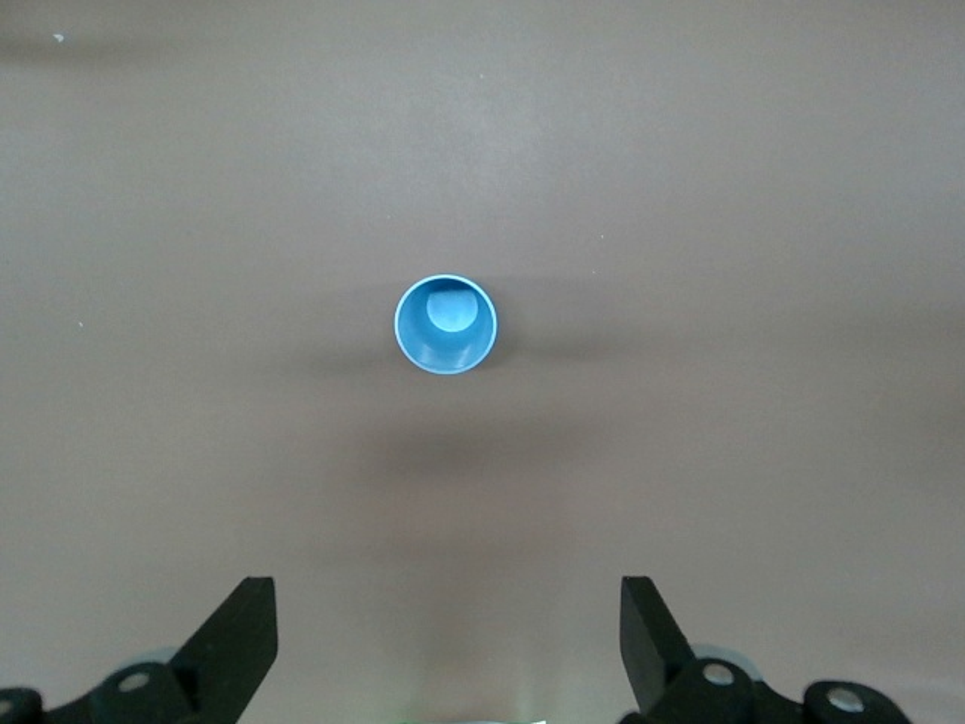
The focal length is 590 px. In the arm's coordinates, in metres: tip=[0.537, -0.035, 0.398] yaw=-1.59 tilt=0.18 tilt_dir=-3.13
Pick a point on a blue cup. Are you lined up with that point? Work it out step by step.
Blue cup: pixel (447, 325)
Going straight down, the gripper lands at: (472, 322)
Offset right in the image ≈ -0.024 m
Offset up in the image ≈ -0.003 m
Image right, in the arm's axes = (cos(yaw), sin(yaw)) = (cos(-1.59), sin(-1.59)) = (-0.019, -1.000)
Image up, in the arm's axes = (-sin(yaw), cos(yaw)) = (1.000, -0.019)
Move = offset right · image right + offset up · image up = -0.024 · (-0.019, -1.000) + (-0.003) · (1.000, -0.019) = (-0.003, 0.024) m
New position = tip + move = (0.537, -0.035) + (-0.003, 0.024) = (0.534, -0.011) m
Length of the move = √((-0.003)² + 0.024²) = 0.024 m
Lined up (within 0.02 m)? 0.024 ≥ 0.02, so no
